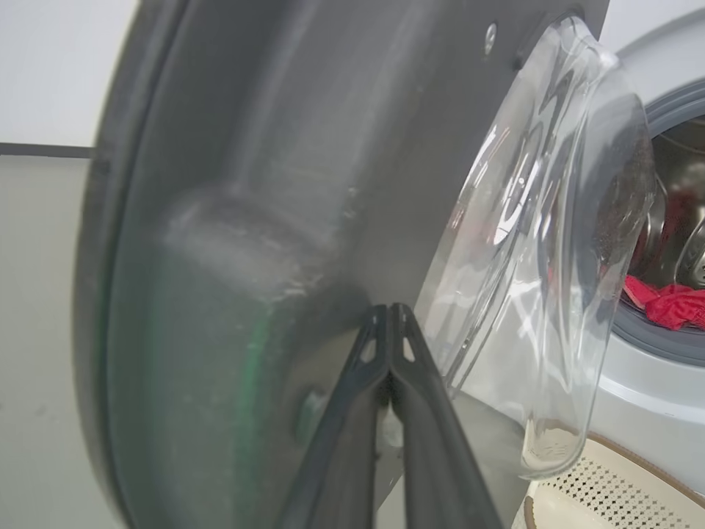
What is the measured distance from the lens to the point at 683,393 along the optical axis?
426mm

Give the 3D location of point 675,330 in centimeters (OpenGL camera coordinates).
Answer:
(45.1, -9.2, -44.1)

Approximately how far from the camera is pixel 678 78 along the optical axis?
0.33 meters

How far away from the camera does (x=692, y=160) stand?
59.0 cm

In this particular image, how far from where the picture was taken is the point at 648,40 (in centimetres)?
33.3

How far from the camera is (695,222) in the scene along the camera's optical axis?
615mm

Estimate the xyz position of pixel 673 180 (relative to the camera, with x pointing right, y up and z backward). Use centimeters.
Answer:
(62.0, 16.6, -62.3)

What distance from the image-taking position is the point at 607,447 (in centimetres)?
49.6

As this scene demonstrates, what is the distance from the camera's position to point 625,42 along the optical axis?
0.34 meters

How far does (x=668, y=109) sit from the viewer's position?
13.62 inches

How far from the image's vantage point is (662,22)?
1.032 ft
